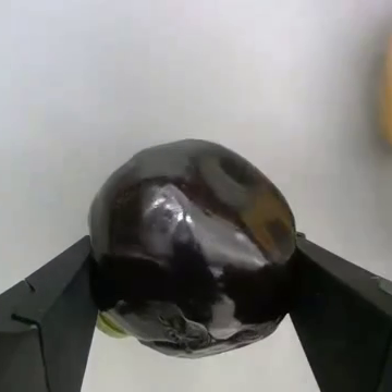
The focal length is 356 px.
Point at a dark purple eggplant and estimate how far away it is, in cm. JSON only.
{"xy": [195, 245], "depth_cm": 8.3}
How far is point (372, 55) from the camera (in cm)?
15.5
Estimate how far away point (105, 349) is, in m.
0.164
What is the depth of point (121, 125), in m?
0.147
